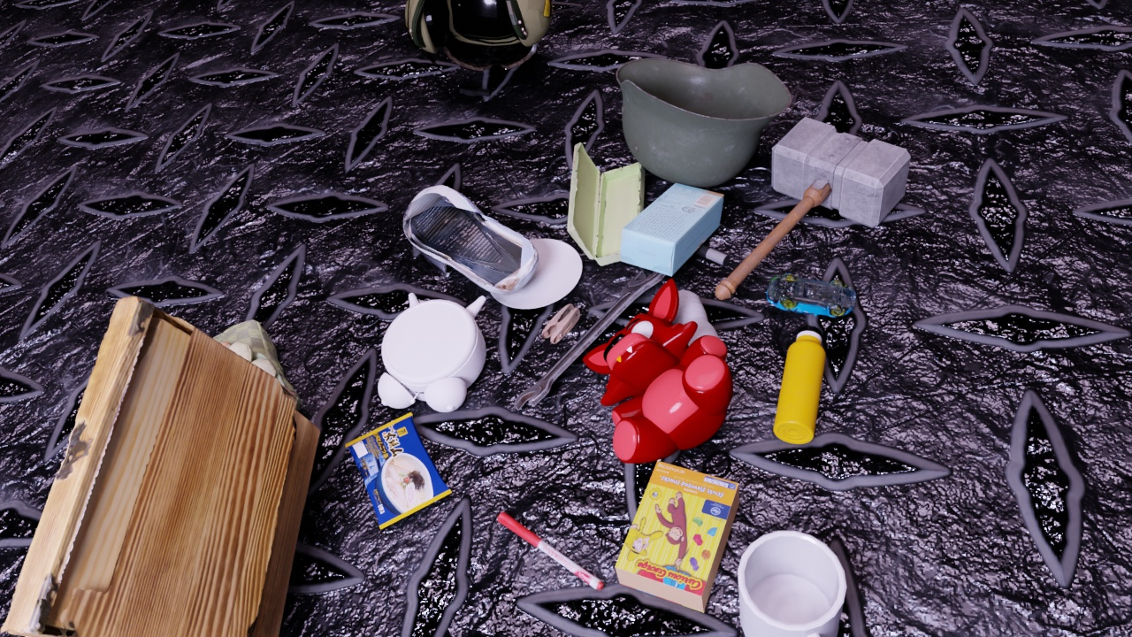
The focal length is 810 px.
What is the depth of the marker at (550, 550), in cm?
85.8
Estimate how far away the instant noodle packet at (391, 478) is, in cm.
95.4
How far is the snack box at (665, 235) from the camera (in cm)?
108.1
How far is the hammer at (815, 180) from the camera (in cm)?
106.1
